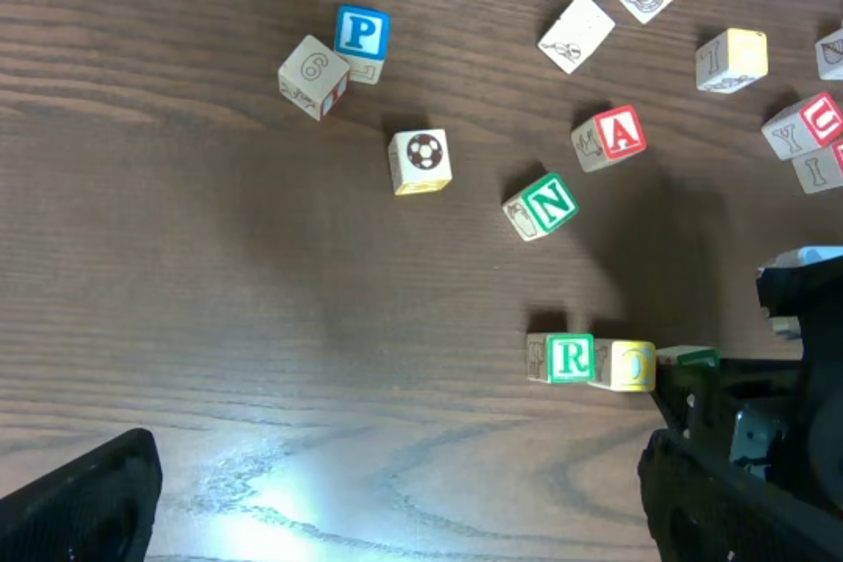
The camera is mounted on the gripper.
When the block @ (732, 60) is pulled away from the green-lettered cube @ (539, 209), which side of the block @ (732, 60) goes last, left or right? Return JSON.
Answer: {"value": "left"}
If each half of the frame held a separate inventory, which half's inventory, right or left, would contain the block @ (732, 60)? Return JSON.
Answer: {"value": "right"}
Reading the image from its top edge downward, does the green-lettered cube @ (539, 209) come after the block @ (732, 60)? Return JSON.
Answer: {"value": "yes"}
